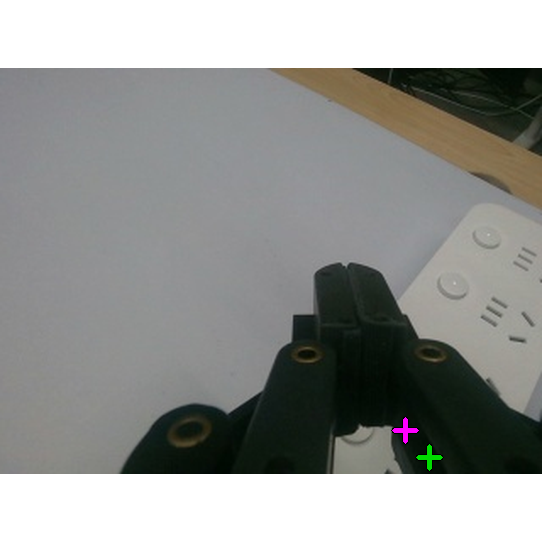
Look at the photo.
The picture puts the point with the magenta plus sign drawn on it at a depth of 3 in.
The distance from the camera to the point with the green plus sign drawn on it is 2 in.
